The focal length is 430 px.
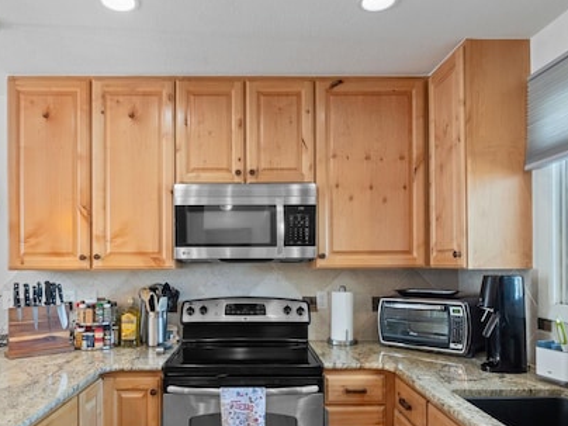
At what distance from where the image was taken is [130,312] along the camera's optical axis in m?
2.38

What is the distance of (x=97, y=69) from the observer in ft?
7.58

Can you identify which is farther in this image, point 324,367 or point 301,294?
point 301,294

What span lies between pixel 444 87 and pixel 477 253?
851 mm

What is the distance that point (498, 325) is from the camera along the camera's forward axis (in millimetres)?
1854

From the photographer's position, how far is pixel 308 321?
2489 millimetres

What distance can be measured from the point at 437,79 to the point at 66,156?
2005 millimetres

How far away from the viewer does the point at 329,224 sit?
2.41m

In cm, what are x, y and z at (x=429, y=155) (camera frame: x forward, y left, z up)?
(245, -77, 30)

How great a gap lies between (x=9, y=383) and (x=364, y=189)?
1.92 meters

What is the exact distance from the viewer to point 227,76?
244 cm

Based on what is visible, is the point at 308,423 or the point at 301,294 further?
the point at 301,294

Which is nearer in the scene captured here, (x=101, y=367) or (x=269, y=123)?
(x=101, y=367)

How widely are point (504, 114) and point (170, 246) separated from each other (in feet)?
5.70

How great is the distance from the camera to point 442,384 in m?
1.68

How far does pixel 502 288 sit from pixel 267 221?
114 cm

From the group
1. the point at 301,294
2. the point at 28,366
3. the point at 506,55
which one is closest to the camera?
the point at 28,366

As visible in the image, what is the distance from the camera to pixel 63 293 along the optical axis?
2527 millimetres

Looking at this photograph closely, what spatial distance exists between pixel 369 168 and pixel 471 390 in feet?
4.16

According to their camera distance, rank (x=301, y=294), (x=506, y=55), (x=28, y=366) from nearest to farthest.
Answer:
(x=28, y=366), (x=506, y=55), (x=301, y=294)

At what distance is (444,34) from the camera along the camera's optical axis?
2.09 meters

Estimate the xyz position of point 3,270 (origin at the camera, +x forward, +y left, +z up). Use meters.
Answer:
(2.55, 1.74, -0.36)

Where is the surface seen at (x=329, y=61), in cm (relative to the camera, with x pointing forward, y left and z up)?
(232, -22, 75)
